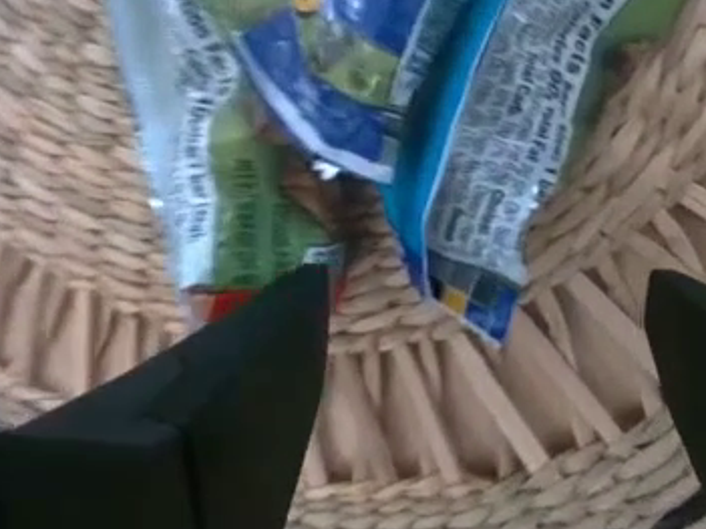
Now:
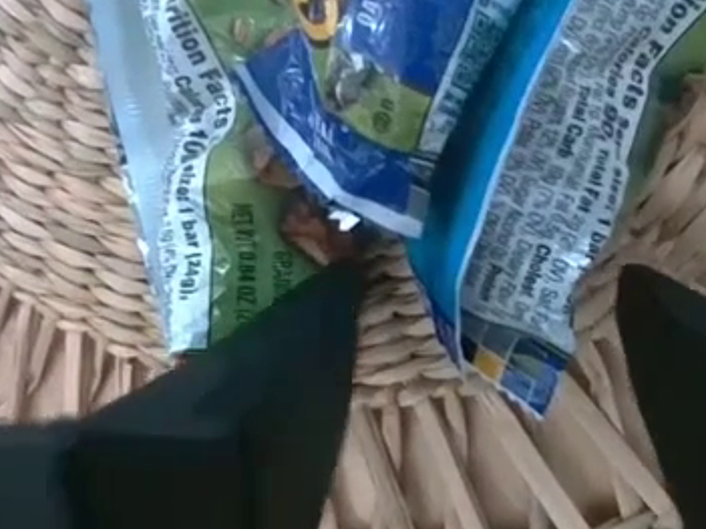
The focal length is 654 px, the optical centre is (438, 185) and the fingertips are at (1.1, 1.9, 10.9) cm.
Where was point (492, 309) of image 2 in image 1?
[454, 248]
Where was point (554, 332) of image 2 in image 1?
[507, 267]
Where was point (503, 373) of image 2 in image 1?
[467, 307]
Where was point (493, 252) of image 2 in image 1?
[455, 196]
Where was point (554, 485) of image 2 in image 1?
[517, 419]
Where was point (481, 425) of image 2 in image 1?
[453, 367]
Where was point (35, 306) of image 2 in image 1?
[48, 267]
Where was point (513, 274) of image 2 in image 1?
[472, 215]
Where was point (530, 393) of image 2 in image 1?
[489, 323]
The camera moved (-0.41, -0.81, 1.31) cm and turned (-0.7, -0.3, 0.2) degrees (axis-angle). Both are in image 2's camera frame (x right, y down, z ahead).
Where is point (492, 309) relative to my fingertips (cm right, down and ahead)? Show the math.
Match in image 1: (454, 248)
Lens distortion: small
Corrected for the turn = (454, 248) rotated by (0.7, 0.3, -0.2) degrees = (458, 240)
Disparity in y = 240 − 309 = -69 px
Pixels from centre = 240 − 185 = 55 px
Depth = (focal length × move down − pixels from centre × move ahead) / disparity = (654 × (-0.81) − 55 × 1.31) / (-69) = (-529.74 − 72.05) / (-69) = -601.79 / (-69) = 8.7 cm
Right of the camera = (x − centre x) × depth / focal length = (492 − 438) × 8.7 / 654 = 0.7 cm
Down from the camera = (y − centre y) × depth / focal length = (309 − 185) × 8.7 / 654 = 1.6 cm
Offset = (right, down, depth) − fingertips = (0.7, 1.6, 8.7) − (1.1, 1.9, 10.9) = (-0.4, -0.3, -2.2) cm
Would closing now pinch that exact spot? yes
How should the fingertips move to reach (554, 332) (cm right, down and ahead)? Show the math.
Match in image 1: (507, 267)
Lens distortion: small
Corrected for the turn = (507, 267) rotated by (0.7, 0.3, -0.2) degrees = (511, 259)
Disparity in y = 259 − 332 = -73 px
Pixels from centre = 259 − 185 = 74 px
Depth = (focal length × move down − pixels from centre × move ahead) / disparity = (654 × (-0.81) − 74 × 1.31) / (-73) = (-529.74 − 96.94) / (-73) = -626.68 / (-73) = 8.6 cm
Right of the camera = (x − centre x) × depth / focal length = (554 − 438) × 8.6 / 654 = 1.5 cm
Down from the camera = (y − centre y) × depth / focal length = (332 − 185) × 8.6 / 654 = 1.9 cm
Offset = (right, down, depth) − fingertips = (1.5, 1.9, 8.6) − (1.1, 1.9, 10.9) = (0.4, 0.0, -2.3) cm
Would closing now pinch that exact spot? yes
